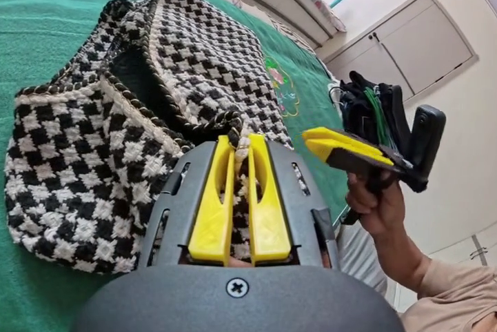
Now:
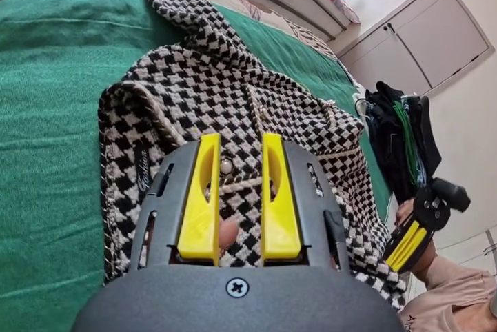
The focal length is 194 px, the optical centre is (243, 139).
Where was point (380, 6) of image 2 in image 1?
[366, 16]
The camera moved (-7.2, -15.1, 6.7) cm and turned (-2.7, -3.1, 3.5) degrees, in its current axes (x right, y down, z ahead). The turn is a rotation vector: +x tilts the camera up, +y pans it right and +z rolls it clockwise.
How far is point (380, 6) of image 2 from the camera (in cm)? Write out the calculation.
Match in image 1: (366, 16)
Lens distortion: too large to triangulate
Depth: about 166.8 cm
